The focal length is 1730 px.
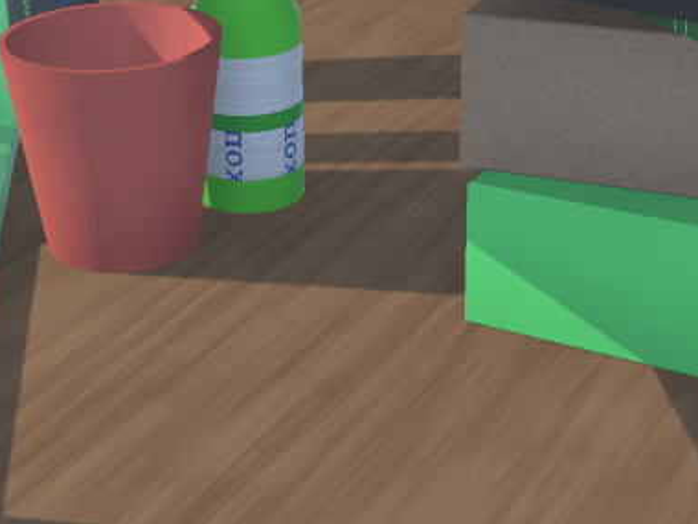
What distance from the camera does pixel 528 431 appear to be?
1.882 feet

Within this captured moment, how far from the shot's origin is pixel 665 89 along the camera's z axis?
1.940 ft

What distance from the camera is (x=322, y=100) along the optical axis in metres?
0.859

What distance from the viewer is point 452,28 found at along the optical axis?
0.958 m

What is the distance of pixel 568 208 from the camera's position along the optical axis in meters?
0.604

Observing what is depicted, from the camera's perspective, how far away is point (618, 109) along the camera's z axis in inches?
23.65

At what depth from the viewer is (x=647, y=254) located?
0.596 meters

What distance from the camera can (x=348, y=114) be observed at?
33.05 inches
